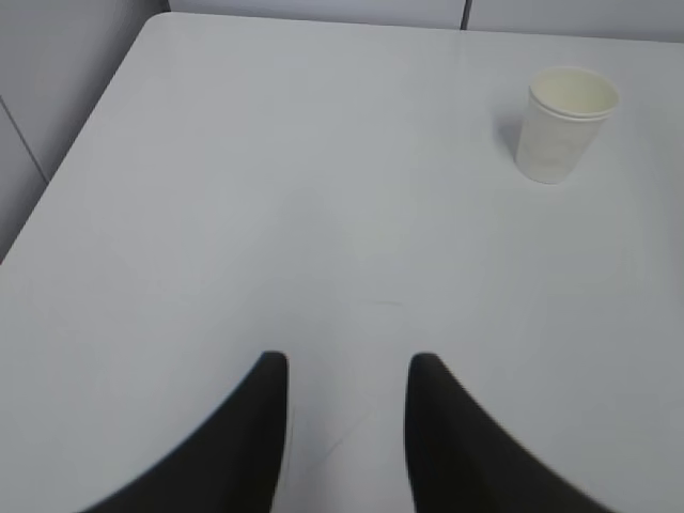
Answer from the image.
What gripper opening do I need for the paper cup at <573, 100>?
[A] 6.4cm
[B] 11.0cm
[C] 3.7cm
A
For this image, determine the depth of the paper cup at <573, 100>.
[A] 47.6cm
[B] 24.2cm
A
